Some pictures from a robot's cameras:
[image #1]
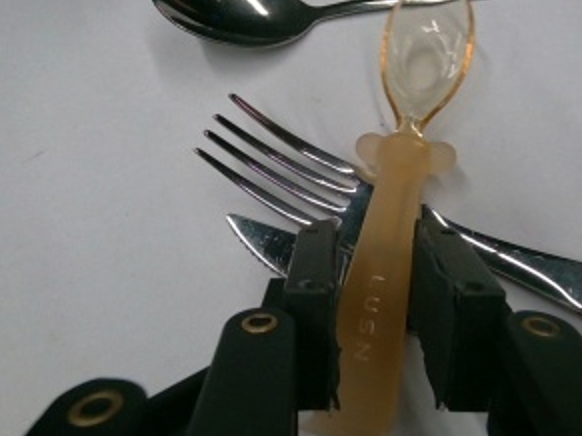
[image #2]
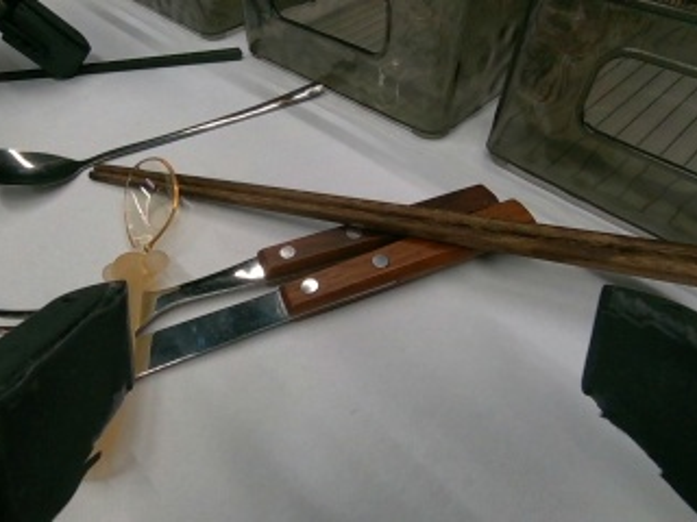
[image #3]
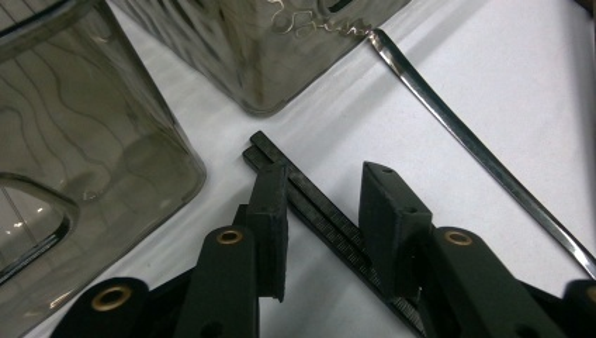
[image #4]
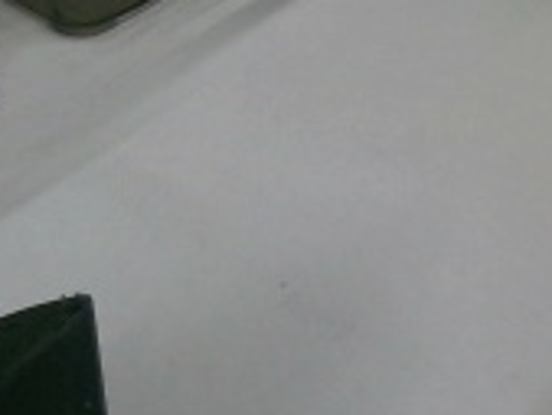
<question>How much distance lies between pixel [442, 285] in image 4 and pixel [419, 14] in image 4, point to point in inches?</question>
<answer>My estimate is 4.5 in.</answer>
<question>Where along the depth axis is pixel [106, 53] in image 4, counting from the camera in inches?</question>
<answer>Around 8.6 in.</answer>
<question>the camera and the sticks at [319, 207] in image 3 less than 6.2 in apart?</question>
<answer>Yep</answer>
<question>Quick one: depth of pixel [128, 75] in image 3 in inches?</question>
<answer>Roughly 2.5 in.</answer>
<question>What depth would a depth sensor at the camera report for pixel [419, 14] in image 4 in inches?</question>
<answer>9.5 in from the camera.</answer>
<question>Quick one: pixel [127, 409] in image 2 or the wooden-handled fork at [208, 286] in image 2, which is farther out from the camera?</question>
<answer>The wooden-handled fork at [208, 286] in image 2 is the farther one.</answer>
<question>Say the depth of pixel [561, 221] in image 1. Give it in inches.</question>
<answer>Approximately 4.4 in.</answer>
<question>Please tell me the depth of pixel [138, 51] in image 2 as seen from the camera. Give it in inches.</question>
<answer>Depth: 12.0 in.</answer>
